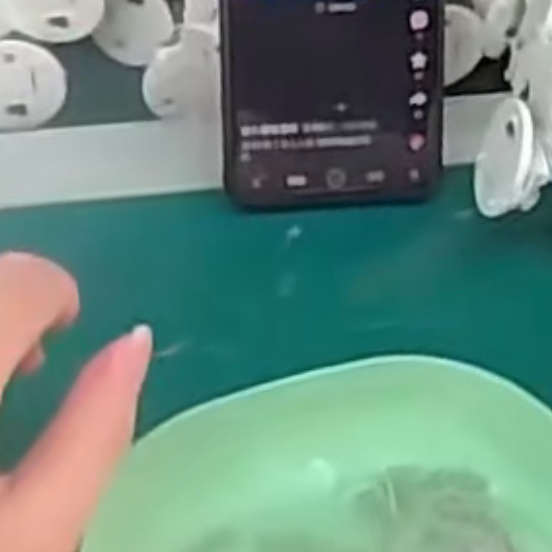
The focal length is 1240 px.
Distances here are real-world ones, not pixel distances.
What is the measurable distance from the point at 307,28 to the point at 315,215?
66 millimetres

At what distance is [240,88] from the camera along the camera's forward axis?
1.386 feet

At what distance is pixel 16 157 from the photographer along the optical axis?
1.549 feet

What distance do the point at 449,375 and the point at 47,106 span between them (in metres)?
0.194

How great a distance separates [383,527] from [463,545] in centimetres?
2.3

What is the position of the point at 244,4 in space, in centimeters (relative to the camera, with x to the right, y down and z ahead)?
(-1.0, -9.1, 41.2)

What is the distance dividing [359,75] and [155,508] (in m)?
0.167

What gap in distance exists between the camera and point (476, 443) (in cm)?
36.7

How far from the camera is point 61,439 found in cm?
28.4

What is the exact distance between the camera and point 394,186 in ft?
1.445

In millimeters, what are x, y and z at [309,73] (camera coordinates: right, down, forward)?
(11, -70, 423)

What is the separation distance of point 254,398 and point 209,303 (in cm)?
5.4

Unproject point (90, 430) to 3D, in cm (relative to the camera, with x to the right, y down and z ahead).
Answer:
(-4.2, 3.5, 28.7)

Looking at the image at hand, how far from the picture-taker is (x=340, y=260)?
432 millimetres

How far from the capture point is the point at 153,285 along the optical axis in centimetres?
40.9

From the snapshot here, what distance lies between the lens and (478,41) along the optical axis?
47.7cm

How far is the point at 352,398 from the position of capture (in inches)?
14.59

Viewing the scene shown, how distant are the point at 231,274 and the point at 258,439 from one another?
7.4 centimetres
